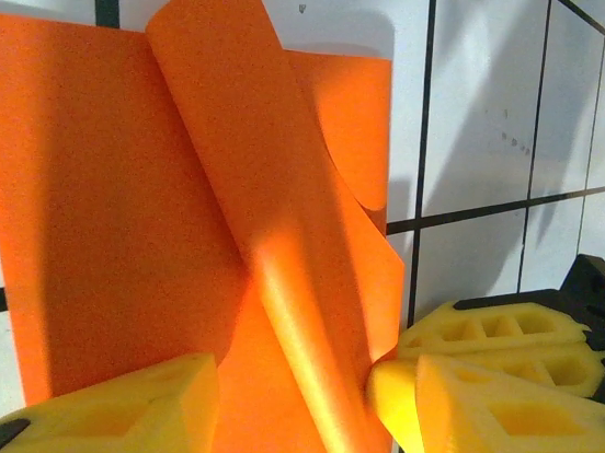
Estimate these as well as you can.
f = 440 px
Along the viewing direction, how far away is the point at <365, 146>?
The camera sees the point at <365, 146> at a depth of 119 millimeters.
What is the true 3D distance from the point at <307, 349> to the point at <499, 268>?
As the crow flies, the point at <307, 349> to the point at <499, 268> is 133 millimeters.
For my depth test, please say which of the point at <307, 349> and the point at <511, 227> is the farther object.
Comparing the point at <511, 227> and the point at <307, 349>, the more distant object is the point at <511, 227>.
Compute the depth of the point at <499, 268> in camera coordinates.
The point at <499, 268> sits 201 millimeters from the camera.
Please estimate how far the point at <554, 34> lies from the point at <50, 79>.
The real-world distance between the point at <554, 34> and the point at <50, 79> is approximately 224 millimeters.
